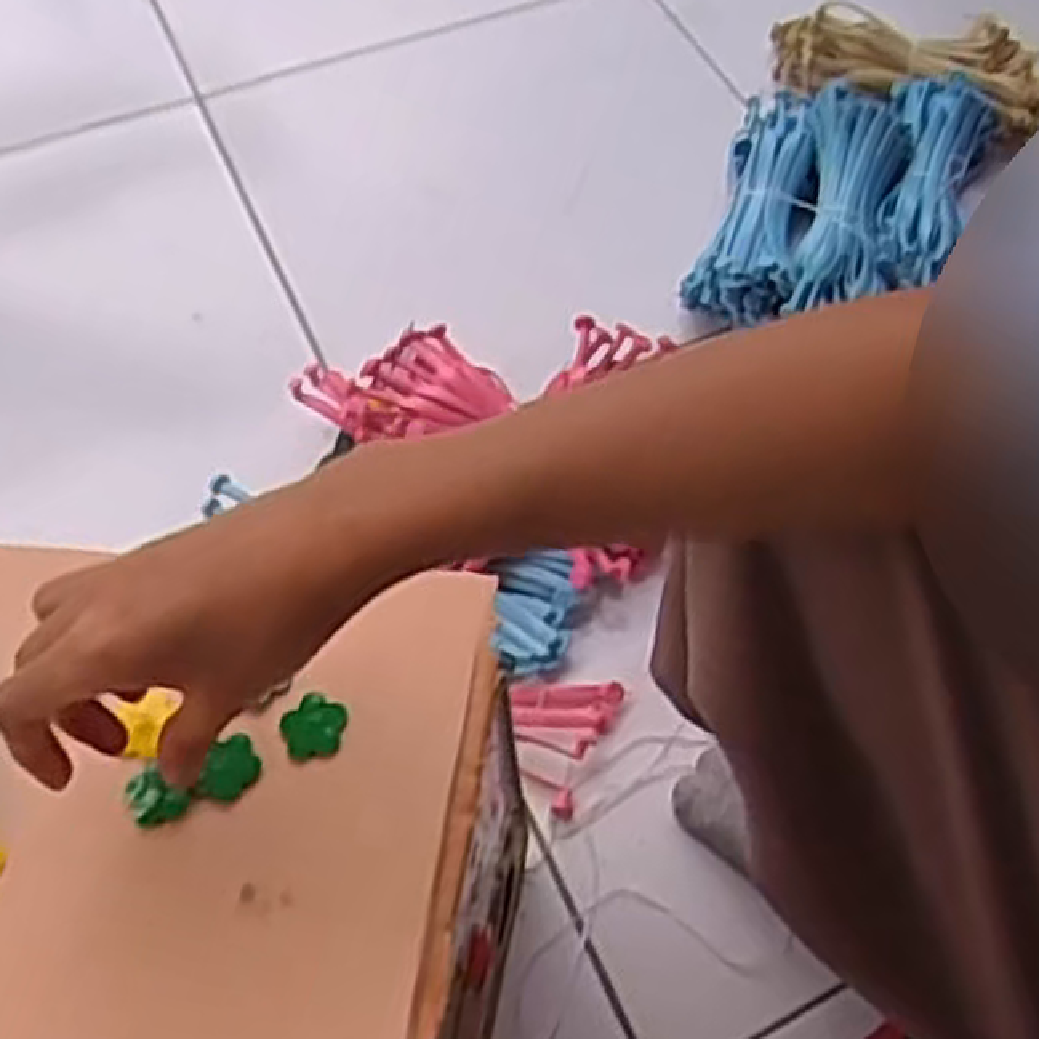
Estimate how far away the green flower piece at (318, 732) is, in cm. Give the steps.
Edge pixels: (312, 692), (312, 761)
Real size ≈ 2.5 cm
Size in pixels = 761 − 692 = 69 px
Focal length ≈ 1280 px
Distance = focal length × real size / size in pixels = 1280 × 2.5 / 69 = 46.4 cm
